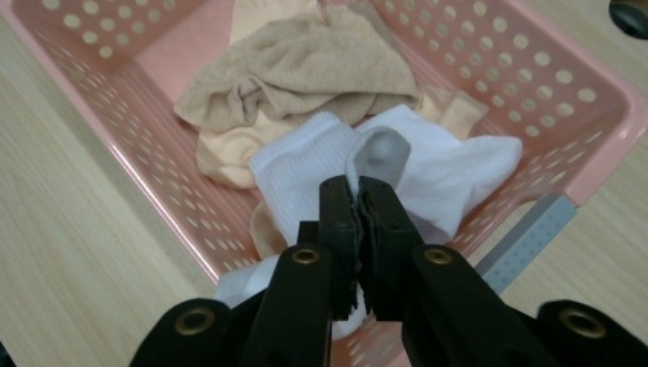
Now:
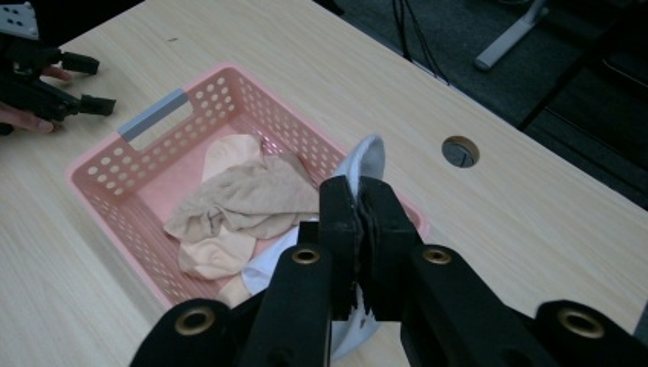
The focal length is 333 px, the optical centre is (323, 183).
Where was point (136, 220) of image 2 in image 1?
[136, 99]
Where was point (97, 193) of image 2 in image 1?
[65, 44]
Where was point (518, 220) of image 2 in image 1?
out of view
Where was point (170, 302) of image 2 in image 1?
[181, 221]
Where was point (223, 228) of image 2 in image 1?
[262, 115]
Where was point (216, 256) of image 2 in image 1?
[251, 154]
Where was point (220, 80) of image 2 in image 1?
out of view
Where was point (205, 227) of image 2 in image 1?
[235, 110]
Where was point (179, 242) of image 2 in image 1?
[197, 132]
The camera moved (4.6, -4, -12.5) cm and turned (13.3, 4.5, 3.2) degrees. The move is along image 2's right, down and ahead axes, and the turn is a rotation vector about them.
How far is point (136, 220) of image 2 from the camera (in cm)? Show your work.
In image 1: (136, 99)
Lens distortion: small
Corrected for the turn = (136, 99) rotated by (-13.3, -4.5, -3.2) degrees = (103, 187)
Parallax in x = 103 − 136 = -33 px
Pixels from centre = 103 − 323 = -220 px
Depth = (focal length × move right − pixels from centre × move ahead) / parallax = (333 × 4.6 − (-220) × (-12.5)) / (-33) = (1531.8 − 2750) / (-33) = -1218.2 / (-33) = 36.9 cm
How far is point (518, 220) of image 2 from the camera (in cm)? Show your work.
In image 1: out of view, so can't triangulate
Depth by eye ≈ 39.2 cm
